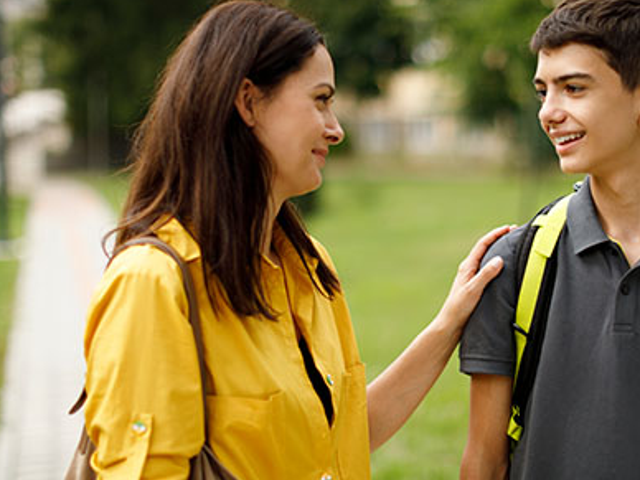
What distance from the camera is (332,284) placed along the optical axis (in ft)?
8.25

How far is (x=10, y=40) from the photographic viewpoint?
7578 cm

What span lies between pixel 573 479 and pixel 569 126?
0.78 metres

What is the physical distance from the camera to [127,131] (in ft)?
10.9

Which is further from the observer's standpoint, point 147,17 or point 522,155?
point 147,17

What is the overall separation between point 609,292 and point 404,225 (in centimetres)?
2005

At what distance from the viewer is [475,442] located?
2.39m

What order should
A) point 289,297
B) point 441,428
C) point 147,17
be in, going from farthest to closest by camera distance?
point 147,17 → point 441,428 → point 289,297

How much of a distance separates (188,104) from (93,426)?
2.19 ft

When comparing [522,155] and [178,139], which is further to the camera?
[522,155]

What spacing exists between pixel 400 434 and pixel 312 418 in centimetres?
552

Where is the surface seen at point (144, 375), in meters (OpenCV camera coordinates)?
(-0.32, 0.25, 1.91)

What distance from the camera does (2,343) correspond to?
12.0 meters

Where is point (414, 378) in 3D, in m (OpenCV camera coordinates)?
(0.25, 0.37, 2.72)

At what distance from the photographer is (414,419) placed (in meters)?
7.95

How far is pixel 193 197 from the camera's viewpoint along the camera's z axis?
2.12 m

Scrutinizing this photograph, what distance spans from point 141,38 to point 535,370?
3881cm

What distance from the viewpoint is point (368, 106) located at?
48139 millimetres

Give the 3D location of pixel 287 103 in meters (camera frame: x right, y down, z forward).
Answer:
(-0.07, -0.29, 2.22)

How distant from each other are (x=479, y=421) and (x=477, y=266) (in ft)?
1.24

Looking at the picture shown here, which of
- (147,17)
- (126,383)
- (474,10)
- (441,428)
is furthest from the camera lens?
(147,17)

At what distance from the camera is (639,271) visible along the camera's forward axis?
87.4 inches

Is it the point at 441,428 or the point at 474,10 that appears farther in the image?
the point at 474,10
